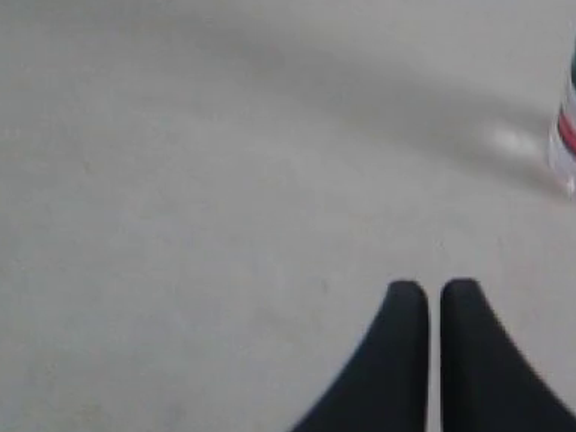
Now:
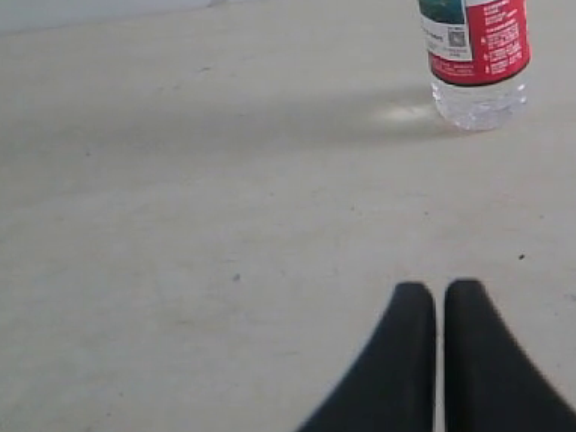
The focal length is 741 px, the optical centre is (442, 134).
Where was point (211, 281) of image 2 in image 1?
[301, 278]
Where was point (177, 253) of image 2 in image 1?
[275, 231]
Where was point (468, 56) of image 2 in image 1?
out of view
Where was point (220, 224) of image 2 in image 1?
[320, 212]
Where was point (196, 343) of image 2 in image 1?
[278, 345]
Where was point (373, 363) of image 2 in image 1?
on the gripper
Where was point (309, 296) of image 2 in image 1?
hidden
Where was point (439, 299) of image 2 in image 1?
on the gripper
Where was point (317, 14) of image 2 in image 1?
out of view
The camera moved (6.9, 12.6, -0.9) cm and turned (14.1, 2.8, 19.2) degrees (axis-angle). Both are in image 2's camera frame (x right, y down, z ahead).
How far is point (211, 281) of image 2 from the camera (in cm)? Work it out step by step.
Match in image 1: (301, 278)
Lens distortion: small
Corrected for the turn = (301, 278) rotated by (-14.1, -2.8, -19.2) degrees = (342, 531)
Parallax in y = 531 - 281 = 250 px
Pixels from centre = 531 - 134 = 397 px
Depth = (focal length * move down - pixels from centre * move ahead) / parallax = (741 * 12.6 - 397 * (-0.9)) / 250 = (9336.6 - (-357.3)) / 250 = 9693.9 / 250 = 38.8 cm
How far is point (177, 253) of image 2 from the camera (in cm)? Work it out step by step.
Match in image 1: (275, 231)
Lens distortion: small
Corrected for the turn = (275, 231) rotated by (-14.1, -2.8, -19.2) degrees = (300, 488)
Parallax in y = 488 - 253 = 235 px
Pixels from centre = 488 - 134 = 354 px
Depth = (focal length * move down - pixels from centre * move ahead) / parallax = (741 * 12.6 - 354 * (-0.9)) / 235 = (9336.6 - (-318.6)) / 235 = 9655.2 / 235 = 41.1 cm
